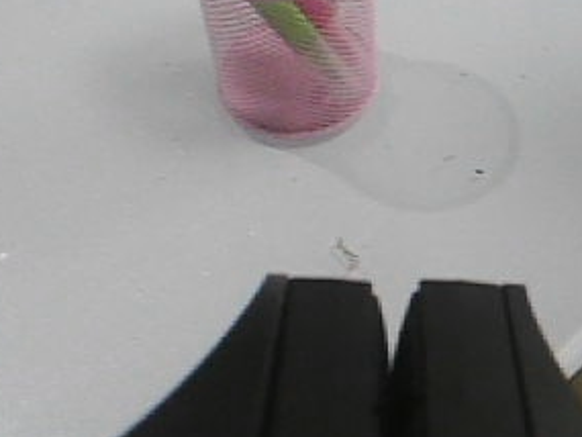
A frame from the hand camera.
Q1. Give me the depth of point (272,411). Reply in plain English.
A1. The distance from the camera to point (272,411) is 9.2cm.

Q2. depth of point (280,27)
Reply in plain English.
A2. Point (280,27) lies at roughly 41.9cm from the camera.

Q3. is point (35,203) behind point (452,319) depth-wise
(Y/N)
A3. Y

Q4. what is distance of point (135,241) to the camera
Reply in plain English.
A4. Point (135,241) appears at a camera distance of 45.7cm.

